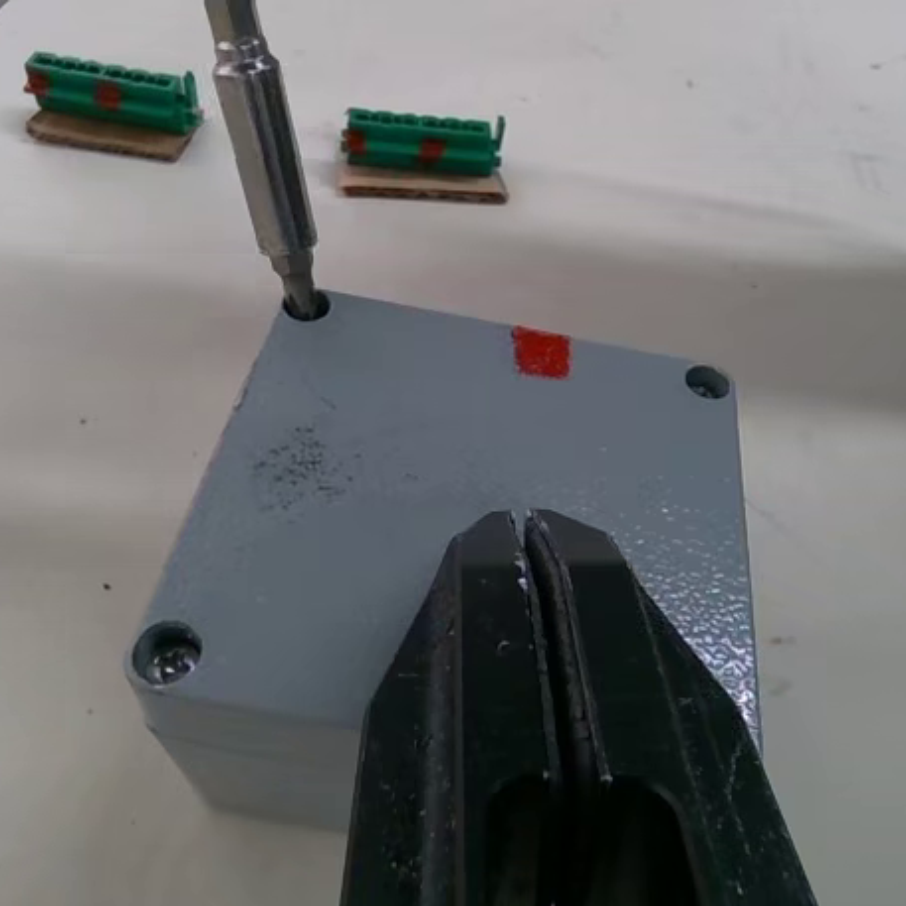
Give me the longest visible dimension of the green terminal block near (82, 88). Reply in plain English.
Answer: I'd say 0.046 m.
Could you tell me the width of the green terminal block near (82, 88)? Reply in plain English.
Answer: I'd estimate 0.015 m.
